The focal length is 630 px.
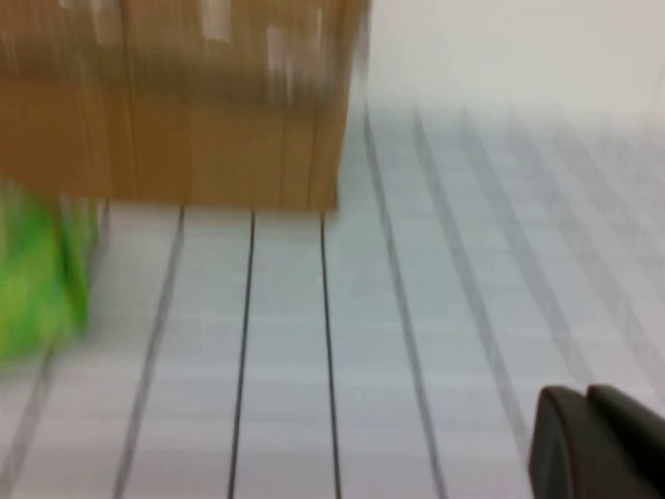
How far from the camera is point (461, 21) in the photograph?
0.581 meters

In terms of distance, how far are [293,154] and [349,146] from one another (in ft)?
0.610

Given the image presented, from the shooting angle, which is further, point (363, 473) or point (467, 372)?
point (467, 372)

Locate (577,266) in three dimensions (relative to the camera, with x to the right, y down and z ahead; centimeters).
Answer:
(19.0, 0.2, 49.0)

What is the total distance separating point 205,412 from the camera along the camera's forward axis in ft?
1.075

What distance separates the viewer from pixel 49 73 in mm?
367

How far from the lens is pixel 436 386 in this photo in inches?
14.41

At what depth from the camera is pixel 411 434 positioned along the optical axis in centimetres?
33.5

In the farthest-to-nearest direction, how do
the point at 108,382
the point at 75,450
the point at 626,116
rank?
the point at 626,116 > the point at 108,382 > the point at 75,450

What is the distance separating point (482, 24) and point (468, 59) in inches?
1.31

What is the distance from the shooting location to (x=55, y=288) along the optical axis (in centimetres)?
31.2

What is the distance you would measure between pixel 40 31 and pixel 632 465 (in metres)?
0.370

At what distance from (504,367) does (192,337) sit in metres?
0.189

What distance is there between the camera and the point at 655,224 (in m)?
0.565

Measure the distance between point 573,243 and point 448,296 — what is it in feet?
0.478

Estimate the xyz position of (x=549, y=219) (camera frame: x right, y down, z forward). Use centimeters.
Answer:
(18.7, -3.7, 54.1)

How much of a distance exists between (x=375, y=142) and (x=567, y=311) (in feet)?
0.832

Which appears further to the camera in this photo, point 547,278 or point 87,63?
point 547,278

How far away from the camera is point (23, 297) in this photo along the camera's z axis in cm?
29.2

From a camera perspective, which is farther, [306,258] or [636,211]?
[636,211]

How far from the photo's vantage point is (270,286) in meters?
0.419

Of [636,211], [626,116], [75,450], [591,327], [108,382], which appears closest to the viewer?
[75,450]

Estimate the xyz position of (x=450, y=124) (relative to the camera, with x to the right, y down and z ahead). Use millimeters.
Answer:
(121, -141, 640)
